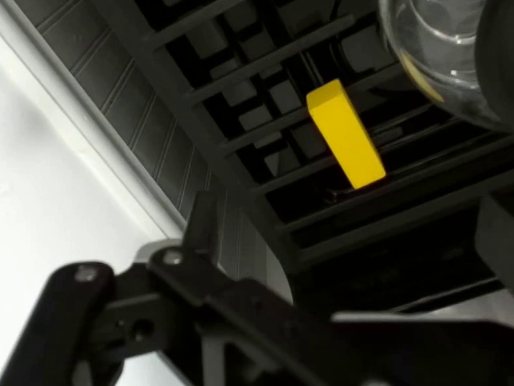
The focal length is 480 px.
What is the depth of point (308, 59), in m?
0.393
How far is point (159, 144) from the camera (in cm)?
53.4
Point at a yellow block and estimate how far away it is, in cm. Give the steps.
Pixel: (330, 107)
Edge pixels: (319, 87), (370, 183)
Size in pixels = sqrt((370 - 319)^2 + (183 - 87)^2) = 109 px
Actual size: about 8.4 cm
Distance from the camera = focal length * actual size / size in pixels = 480 * 8.4 / 109 = 37.0 cm
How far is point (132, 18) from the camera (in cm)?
32.8
